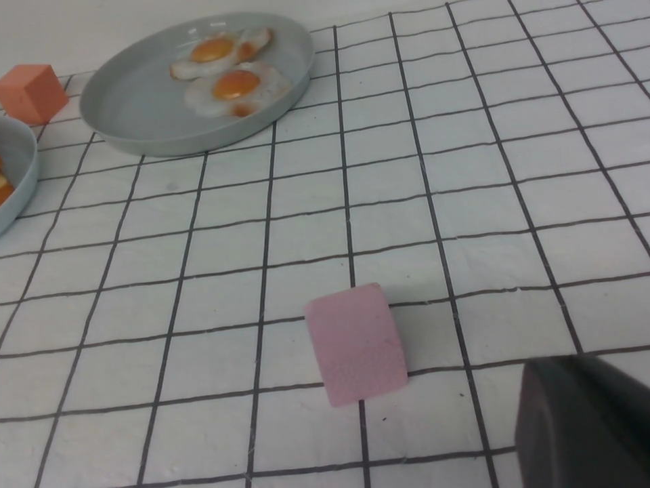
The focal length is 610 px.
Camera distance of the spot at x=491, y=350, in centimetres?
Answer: Close to 27.4 cm.
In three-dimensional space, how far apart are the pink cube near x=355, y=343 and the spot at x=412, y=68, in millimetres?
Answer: Roughly 286 mm in a straight line.
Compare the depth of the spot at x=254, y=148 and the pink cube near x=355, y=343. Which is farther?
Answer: The farther one is the spot at x=254, y=148.
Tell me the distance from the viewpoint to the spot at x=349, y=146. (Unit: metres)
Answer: That's 0.412 m.
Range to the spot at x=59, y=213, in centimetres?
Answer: Somewhere near 41.9 cm.
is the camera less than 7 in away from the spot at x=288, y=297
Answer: No.
